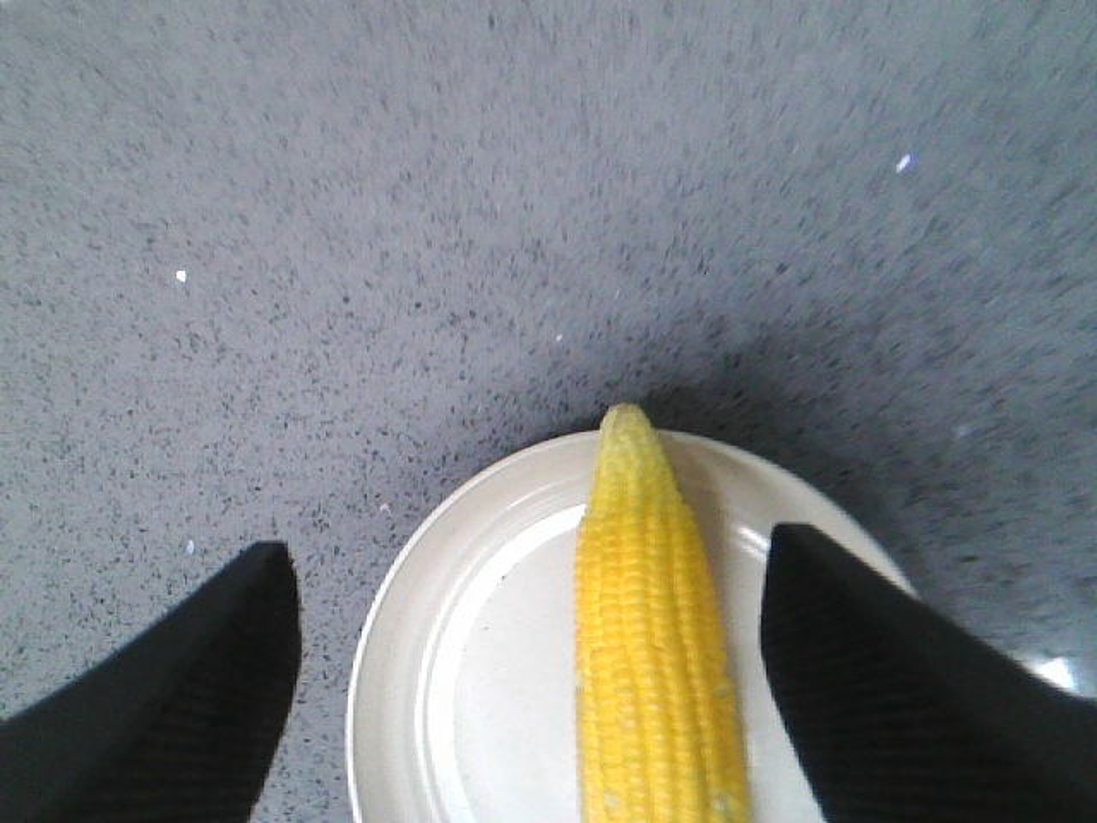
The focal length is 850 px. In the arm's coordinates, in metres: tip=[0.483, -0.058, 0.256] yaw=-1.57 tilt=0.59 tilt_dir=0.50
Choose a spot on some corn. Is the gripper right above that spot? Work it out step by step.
Corn: at (660, 744)
Spot straight below the gripper: (665, 538)
Error right in the image ~ -0.002 m
Error up in the image ~ -0.058 m
Image right, in the arm's axes = (cos(yaw), sin(yaw)) = (cos(-1.57), sin(-1.57)) = (0.001, -1.000)
Image up, in the arm's axes = (-sin(yaw), cos(yaw)) = (1.000, 0.001)
Move = error right * image right + error up * image up = -0.002 * (0.001, -1.000) + (-0.058) * (1.000, 0.001) = (-0.058, 0.002) m
Goal = tip + move = (0.483, -0.058) + (-0.058, 0.002) = (0.425, -0.056) m
Distance to move = sqrt((-0.058)**2 + 0.002**2) = 0.058 m
Lined up (within 0.02 m)? 0.058 >= 0.02, so no
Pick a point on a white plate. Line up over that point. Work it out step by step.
White plate: at (463, 681)
Spot straight below the gripper: (665, 538)
Error right in the image ~ -0.079 m
Error up in the image ~ -0.054 m
Image right, in the arm's axes = (cos(yaw), sin(yaw)) = (cos(-1.57), sin(-1.57)) = (0.001, -1.000)
Image up, in the arm's axes = (-sin(yaw), cos(yaw)) = (1.000, 0.001)
Move = error right * image right + error up * image up = -0.079 * (0.001, -1.000) + (-0.054) * (1.000, 0.001) = (-0.054, 0.079) m
Goal = tip + move = (0.483, -0.058) + (-0.054, 0.079) = (0.429, 0.021) m
Distance to move = sqrt((-0.054)**2 + 0.079**2) = 0.096 m
Lined up already (within 0.02 m)? 0.096 >= 0.02, so no
